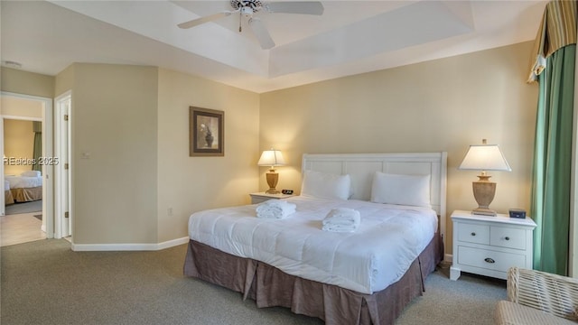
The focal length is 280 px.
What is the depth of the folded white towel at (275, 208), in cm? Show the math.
Edges: (255, 209), (295, 209)
Physical span ≈ 38.2 cm
Apparent span = 295 − 255 = 40 px
Distance = focal length × physical span / apparent span = 280 × 38.2 / 40 = 267.4 cm
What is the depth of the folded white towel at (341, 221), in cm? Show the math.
Edges: (323, 219), (360, 221)
Physical span ≈ 29.6 cm
Apparent span = √((360 − 323)² + (221 − 219)²) = 37 px
Distance = focal length × physical span / apparent span = 280 × 29.6 / 37 = 224.0 cm
